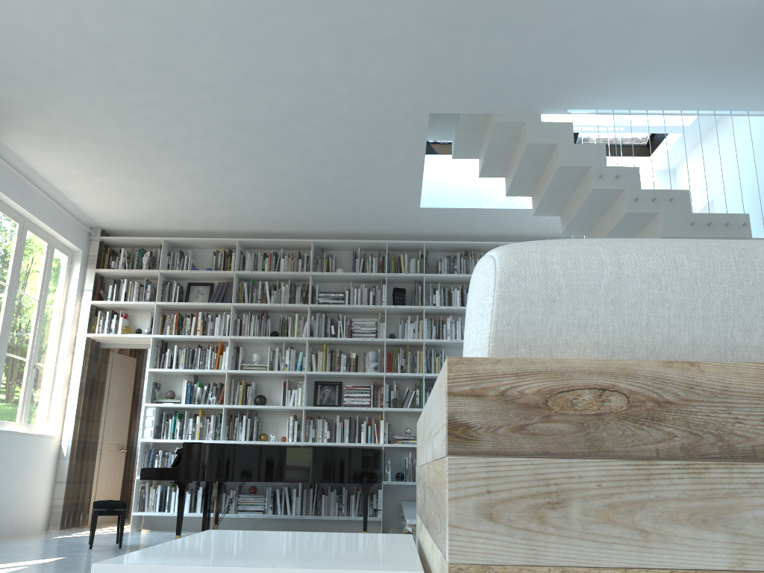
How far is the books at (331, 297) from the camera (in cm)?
744.5
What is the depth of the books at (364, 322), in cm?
735.5
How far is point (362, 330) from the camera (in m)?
7.331
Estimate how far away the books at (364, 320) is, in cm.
736.5
